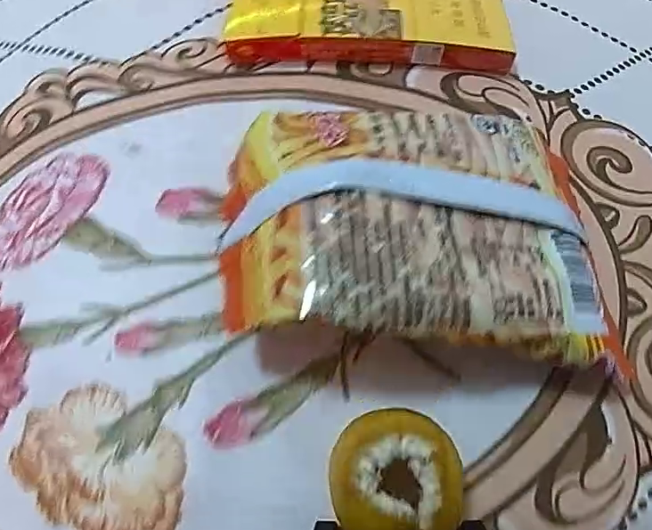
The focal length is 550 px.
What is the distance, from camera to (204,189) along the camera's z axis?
142 mm

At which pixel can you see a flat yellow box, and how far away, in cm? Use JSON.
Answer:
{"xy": [370, 13], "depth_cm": 15.7}

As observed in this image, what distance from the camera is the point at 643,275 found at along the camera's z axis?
135 millimetres

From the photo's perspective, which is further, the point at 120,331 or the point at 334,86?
the point at 334,86

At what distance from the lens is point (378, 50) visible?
0.516ft

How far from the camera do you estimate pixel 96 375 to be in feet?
0.40

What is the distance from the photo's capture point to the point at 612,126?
0.517 ft

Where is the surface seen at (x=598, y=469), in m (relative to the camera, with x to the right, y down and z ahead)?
(0.065, 0.047, 0.113)

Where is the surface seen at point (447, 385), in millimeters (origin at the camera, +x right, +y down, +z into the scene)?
(28, 27, 121)

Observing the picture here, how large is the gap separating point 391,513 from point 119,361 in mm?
72

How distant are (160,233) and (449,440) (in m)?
0.09

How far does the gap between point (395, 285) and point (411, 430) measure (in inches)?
1.12

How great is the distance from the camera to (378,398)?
0.12 m

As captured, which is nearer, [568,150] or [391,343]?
[391,343]

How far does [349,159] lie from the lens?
0.384ft

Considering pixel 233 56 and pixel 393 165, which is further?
pixel 233 56

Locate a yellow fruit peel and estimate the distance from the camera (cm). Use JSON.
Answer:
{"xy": [397, 483], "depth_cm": 9.8}

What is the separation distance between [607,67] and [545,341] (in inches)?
4.74

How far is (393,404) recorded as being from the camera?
4.70 inches
